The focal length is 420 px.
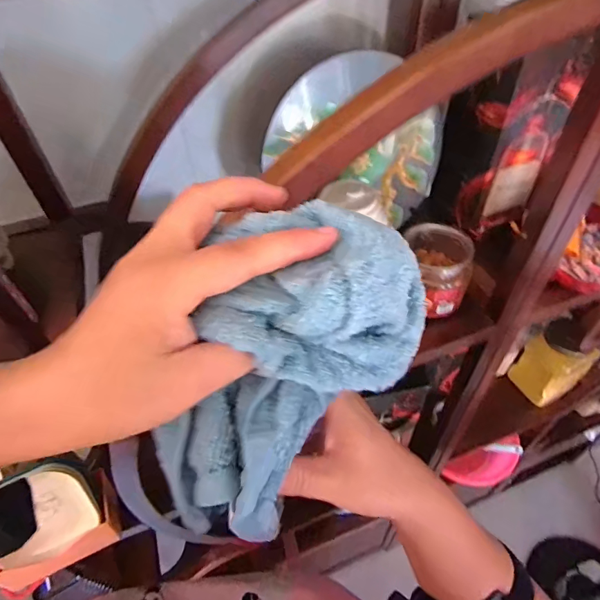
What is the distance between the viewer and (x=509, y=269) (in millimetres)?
552

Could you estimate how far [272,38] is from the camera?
60.4 centimetres

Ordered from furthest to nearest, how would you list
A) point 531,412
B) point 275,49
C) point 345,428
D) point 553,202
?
point 531,412 → point 275,49 → point 553,202 → point 345,428

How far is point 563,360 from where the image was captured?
1055 mm

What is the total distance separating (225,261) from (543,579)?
241.5 cm

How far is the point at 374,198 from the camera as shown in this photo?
1.823 feet

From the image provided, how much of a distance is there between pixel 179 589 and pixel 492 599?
221mm

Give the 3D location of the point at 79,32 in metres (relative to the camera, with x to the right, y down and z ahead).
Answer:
(-0.292, -0.354, 0.550)

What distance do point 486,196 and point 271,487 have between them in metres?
0.63

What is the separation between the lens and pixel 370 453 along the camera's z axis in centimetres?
25.7

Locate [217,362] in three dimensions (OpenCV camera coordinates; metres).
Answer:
(-0.039, 0.029, 0.196)

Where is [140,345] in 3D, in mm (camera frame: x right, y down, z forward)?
(-65, 18, 169)

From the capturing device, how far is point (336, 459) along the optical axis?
0.837 feet

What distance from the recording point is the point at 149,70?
57.6 centimetres

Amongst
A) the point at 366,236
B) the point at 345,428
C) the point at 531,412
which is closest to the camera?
the point at 366,236

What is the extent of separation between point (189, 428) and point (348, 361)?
95 millimetres

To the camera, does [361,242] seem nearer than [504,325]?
Yes

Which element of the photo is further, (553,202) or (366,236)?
(553,202)

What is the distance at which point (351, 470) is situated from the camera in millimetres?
254

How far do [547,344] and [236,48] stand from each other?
1.01m

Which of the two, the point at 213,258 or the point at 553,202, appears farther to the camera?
the point at 553,202

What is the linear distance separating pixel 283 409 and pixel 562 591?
2.17 metres

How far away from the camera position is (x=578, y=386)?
3.742 ft
